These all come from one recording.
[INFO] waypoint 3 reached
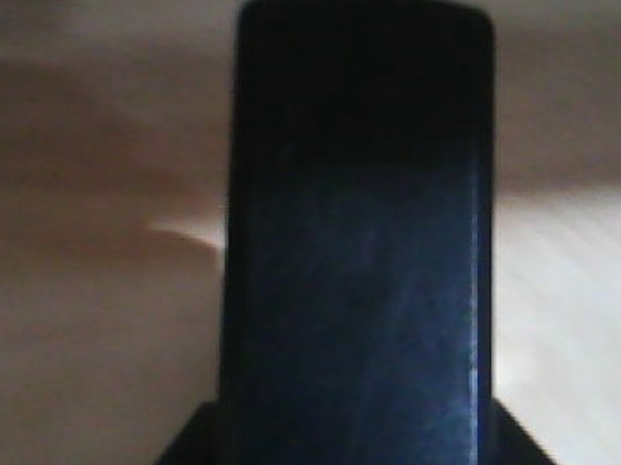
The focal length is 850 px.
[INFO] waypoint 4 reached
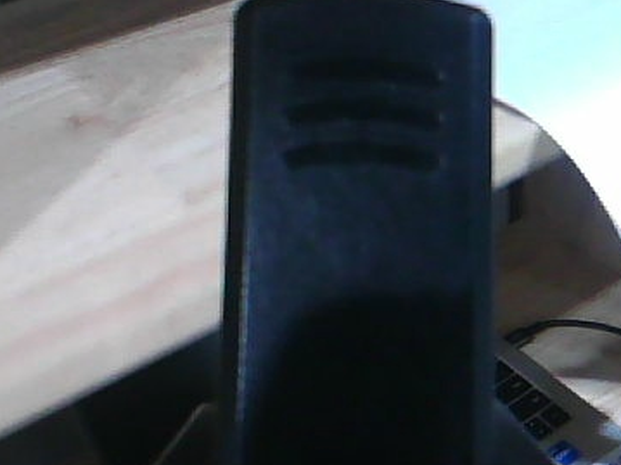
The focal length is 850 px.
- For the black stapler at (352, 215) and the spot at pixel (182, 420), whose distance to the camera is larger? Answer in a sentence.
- The farther one is the spot at pixel (182, 420).
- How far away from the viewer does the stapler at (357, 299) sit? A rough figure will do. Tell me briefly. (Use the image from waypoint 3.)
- 0.10m from the camera.
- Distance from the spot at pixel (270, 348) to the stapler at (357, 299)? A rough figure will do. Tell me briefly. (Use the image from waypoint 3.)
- Just about 0.01m.
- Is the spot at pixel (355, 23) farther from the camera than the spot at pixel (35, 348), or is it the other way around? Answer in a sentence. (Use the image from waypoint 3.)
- That's the spot at pixel (35, 348).
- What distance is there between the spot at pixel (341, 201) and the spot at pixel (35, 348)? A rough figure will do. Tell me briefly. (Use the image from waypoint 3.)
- Around 0.09m.
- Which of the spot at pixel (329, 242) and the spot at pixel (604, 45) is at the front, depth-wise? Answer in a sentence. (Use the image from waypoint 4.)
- The closer one is the spot at pixel (329, 242).
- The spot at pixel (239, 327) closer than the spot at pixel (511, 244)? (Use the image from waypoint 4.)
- Yes.
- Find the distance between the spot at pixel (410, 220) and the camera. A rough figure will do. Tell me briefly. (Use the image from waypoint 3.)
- Looks like 0.10m.
